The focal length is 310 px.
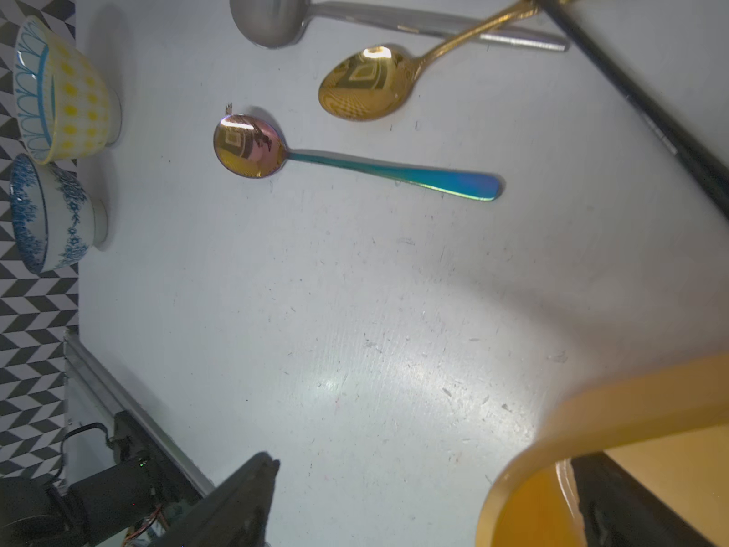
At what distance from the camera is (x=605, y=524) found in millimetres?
68

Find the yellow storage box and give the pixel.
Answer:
[655, 393]

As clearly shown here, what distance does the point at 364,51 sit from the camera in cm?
17.3

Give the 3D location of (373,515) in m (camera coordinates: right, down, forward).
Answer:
(0.007, 0.151, 0.200)

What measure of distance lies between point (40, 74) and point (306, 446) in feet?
1.251

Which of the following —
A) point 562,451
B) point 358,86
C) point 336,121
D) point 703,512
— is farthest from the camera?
point 336,121

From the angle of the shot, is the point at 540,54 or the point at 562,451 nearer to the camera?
the point at 562,451

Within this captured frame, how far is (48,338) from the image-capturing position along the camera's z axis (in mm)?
522

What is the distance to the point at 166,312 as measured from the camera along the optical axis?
0.342 meters

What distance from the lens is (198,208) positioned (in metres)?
0.294

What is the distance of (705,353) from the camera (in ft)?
0.335

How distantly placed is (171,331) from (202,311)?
0.066 m

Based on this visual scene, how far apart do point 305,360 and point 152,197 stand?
24.4 centimetres

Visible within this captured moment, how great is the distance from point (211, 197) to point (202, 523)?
25.9 centimetres

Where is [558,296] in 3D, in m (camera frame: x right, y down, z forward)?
(0.089, 0.010, 0.131)

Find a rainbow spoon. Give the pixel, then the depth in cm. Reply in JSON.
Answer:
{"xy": [352, 163], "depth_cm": 18.8}

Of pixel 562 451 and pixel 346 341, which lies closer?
pixel 562 451

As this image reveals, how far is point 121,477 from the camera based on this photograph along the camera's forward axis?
1.199 feet

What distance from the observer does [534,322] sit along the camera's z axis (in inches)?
5.40
